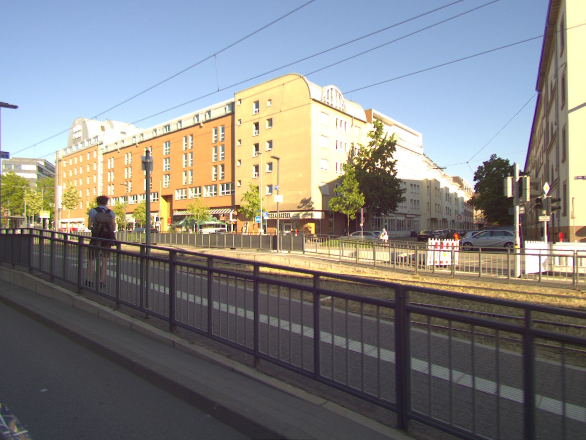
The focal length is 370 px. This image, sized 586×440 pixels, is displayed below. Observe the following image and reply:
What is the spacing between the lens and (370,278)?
1142 centimetres

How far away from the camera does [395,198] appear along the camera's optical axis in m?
43.1

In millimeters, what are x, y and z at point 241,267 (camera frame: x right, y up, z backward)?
(-2005, -1788, -14220)

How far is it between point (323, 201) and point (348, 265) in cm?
3013

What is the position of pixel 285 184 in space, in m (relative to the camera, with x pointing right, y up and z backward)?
(-0.90, 4.18, -43.82)

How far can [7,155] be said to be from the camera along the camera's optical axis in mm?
10696

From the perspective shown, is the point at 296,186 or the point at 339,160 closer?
the point at 296,186

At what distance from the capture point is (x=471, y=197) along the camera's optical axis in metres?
55.6

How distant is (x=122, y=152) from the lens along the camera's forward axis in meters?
72.6

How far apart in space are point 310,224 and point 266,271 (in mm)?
30796

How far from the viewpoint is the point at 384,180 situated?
4045cm

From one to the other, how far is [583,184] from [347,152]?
29.7 m

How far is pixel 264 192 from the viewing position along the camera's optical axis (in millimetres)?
46069

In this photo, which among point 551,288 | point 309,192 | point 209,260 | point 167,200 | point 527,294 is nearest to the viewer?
point 527,294

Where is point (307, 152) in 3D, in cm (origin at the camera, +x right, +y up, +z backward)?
(157, 751, -4184)

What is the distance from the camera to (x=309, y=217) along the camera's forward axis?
137ft

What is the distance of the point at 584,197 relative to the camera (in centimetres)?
1981

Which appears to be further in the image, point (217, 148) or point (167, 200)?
point (167, 200)

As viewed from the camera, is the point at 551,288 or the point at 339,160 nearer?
the point at 551,288

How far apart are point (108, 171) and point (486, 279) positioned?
3171 inches

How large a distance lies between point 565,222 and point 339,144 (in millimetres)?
27558

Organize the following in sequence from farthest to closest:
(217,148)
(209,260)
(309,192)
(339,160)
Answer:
(217,148)
(339,160)
(309,192)
(209,260)

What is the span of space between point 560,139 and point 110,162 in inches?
3016
